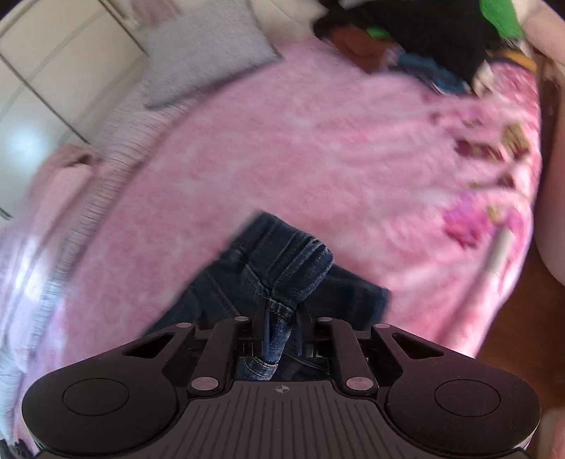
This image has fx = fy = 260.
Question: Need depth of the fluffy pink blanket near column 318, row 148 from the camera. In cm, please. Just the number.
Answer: 35.6

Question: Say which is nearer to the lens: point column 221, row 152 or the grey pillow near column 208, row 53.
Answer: point column 221, row 152

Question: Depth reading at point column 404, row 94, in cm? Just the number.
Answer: 32.8

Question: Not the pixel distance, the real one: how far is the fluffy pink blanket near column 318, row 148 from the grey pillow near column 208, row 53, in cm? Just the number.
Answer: 52.8

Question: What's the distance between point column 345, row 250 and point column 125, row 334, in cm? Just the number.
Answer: 38.0

